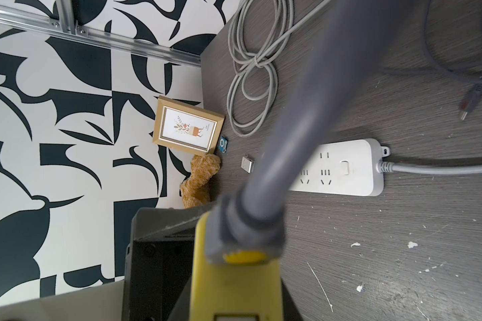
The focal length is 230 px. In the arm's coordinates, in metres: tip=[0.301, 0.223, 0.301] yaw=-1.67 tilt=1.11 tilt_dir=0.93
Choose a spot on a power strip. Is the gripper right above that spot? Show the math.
Power strip: pixel (344, 167)
Spot straight below the gripper: (472, 213)
Offset right in the image ≈ -0.123 m
Offset up in the image ≈ 0.043 m
Image right, in the arm's axes = (cos(yaw), sin(yaw)) = (cos(-1.67), sin(-1.67)) = (-0.099, -0.995)
Image up, in the arm's axes = (-sin(yaw), cos(yaw)) = (0.995, -0.099)
Move = offset right × image right + offset up × image up = -0.123 × (-0.099, -0.995) + 0.043 × (0.995, -0.099) = (0.055, 0.118) m
New position = tip + move = (0.301, 0.223) + (0.055, 0.118) = (0.356, 0.341) m
Length of the move = √(0.055² + 0.118²) = 0.130 m
Lined up (within 0.02 m)? 0.130 ≥ 0.02, so no
